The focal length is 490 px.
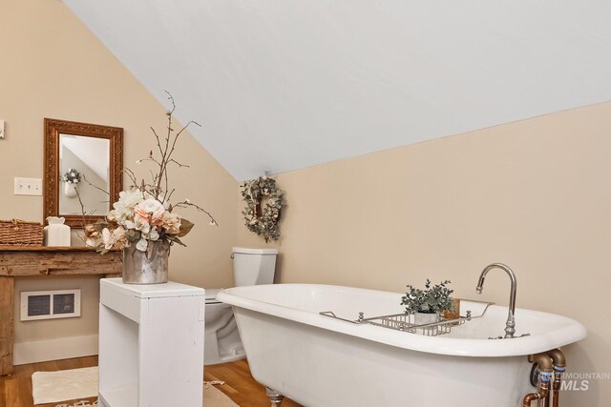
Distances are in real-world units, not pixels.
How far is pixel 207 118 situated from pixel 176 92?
31cm

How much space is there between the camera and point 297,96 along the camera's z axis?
305 cm

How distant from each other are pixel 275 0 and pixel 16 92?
2.15 m

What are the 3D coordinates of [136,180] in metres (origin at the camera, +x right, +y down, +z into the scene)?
(-1.34, -0.18, 3.93)

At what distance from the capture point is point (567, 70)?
6.32 feet

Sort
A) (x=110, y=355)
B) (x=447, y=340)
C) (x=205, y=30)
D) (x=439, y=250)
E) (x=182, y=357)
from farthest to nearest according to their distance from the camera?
(x=205, y=30)
(x=439, y=250)
(x=110, y=355)
(x=182, y=357)
(x=447, y=340)

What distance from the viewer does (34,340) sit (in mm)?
3529

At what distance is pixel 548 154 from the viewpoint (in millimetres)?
2115

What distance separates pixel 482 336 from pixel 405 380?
601 mm

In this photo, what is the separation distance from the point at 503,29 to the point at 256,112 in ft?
6.25

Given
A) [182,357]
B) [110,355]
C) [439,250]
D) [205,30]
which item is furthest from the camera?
[205,30]

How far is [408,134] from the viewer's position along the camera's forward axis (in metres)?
2.74

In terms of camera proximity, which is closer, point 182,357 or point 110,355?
point 182,357

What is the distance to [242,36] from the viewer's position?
2904mm

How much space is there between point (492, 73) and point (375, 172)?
102cm

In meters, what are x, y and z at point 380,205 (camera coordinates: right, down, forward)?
(0.45, 0.01, 2.96)

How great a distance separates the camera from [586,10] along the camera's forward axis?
5.63 feet

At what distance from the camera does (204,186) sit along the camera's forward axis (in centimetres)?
432

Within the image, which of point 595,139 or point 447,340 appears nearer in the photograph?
point 447,340

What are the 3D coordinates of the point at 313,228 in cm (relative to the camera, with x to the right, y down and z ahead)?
(6, 18, 353)

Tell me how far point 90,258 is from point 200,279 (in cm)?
109

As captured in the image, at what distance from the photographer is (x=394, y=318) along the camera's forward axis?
2.38 meters
